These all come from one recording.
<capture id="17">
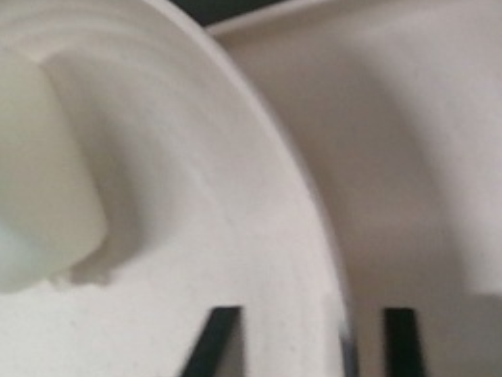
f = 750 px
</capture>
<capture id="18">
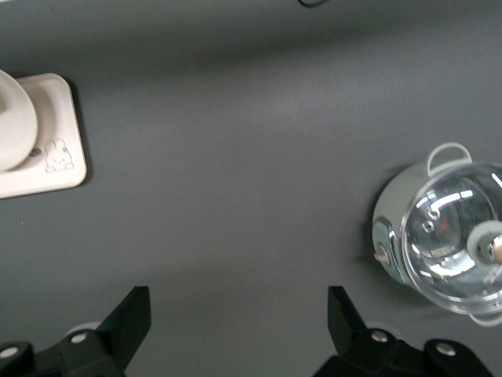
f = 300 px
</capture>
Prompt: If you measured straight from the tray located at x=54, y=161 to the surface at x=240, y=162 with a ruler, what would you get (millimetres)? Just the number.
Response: 381

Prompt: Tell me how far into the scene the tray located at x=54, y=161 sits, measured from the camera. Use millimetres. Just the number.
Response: 614

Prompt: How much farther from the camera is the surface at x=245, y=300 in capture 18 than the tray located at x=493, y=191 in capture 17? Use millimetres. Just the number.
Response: 464

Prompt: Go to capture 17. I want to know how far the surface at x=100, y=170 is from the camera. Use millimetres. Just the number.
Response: 225

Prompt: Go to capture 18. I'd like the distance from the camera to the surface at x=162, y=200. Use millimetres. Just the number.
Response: 619

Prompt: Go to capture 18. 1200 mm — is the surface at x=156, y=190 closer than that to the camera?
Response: yes

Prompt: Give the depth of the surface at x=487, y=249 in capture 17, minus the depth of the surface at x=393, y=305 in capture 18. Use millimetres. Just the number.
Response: -456

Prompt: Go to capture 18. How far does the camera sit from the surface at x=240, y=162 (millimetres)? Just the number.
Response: 608

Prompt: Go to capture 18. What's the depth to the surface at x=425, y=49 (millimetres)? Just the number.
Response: 579

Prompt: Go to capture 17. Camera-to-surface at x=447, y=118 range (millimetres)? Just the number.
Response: 177

